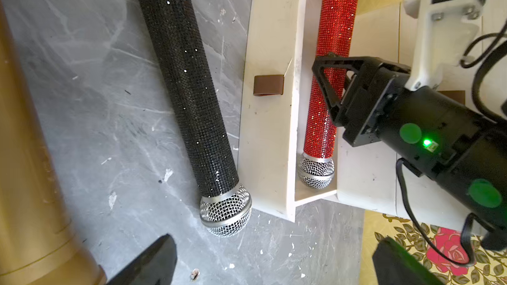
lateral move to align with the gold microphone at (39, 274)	Left by 11.8cm
